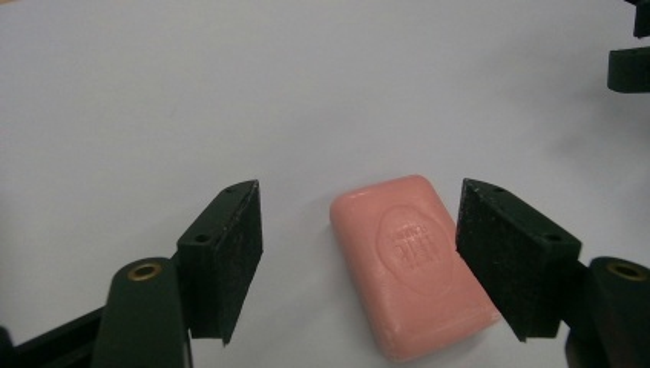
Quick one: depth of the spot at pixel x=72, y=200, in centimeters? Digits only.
18.5

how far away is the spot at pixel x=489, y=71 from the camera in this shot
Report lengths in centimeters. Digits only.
25.5

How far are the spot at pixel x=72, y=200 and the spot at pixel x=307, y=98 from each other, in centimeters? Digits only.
15.4

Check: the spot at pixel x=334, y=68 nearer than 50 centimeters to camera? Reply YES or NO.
YES.

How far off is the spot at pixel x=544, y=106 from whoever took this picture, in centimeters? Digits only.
23.6

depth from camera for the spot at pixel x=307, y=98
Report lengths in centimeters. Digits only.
23.3

